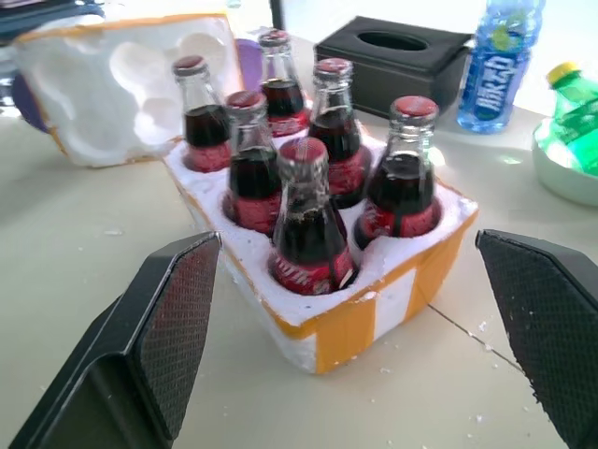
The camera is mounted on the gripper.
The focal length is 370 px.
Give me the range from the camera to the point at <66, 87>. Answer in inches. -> It's about 17.4in away.
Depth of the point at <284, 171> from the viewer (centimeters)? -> 20.4cm or so.
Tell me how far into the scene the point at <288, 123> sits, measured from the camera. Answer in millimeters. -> The point at <288, 123> sits about 360mm away.
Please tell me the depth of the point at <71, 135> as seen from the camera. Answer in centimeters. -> Its depth is about 47.8cm.
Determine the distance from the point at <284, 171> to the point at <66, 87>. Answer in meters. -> Around 0.385m, point to point.
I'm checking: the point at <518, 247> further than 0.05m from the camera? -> yes
